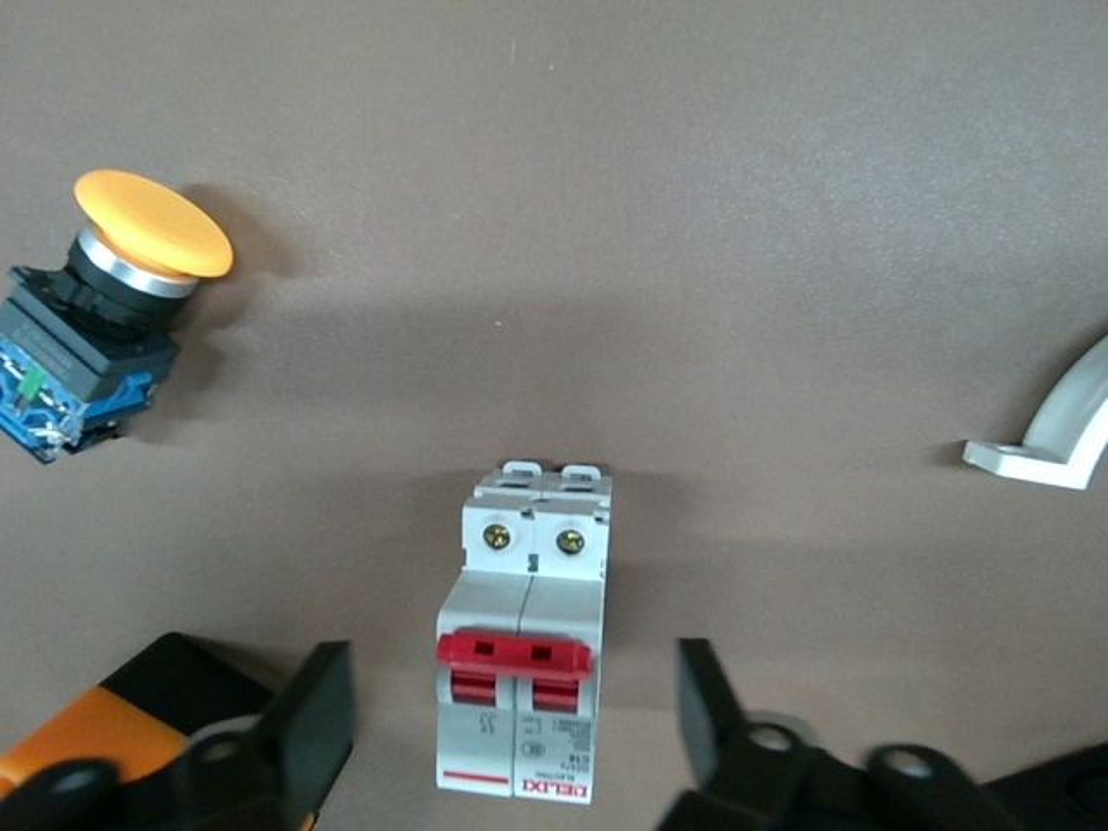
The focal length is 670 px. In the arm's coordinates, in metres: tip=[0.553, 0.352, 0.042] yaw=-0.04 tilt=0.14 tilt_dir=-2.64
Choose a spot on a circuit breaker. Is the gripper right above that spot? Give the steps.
Circuit breaker: at (523, 650)
Spot straight below the gripper: (514, 662)
Offset right in the picture ~ 0.007 m
Offset up in the picture ~ 0.017 m
Picture right, in the arm's axes = (cos(yaw), sin(yaw)) = (cos(-0.04), sin(-0.04)) = (0.999, -0.040)
Picture up, in the arm's axes = (-sin(yaw), cos(yaw)) = (0.040, 0.999)
Move = offset right * picture right + offset up * picture up = 0.007 * (0.999, -0.040) + 0.017 * (0.040, 0.999) = (0.008, 0.017) m
Goal = tip + move = (0.553, 0.352) + (0.008, 0.017) = (0.561, 0.369) m
Length of the move = sqrt(0.008**2 + 0.017**2) = 0.019 m
Lined up (within 0.02 m)? 0.019 < 0.02, so yes
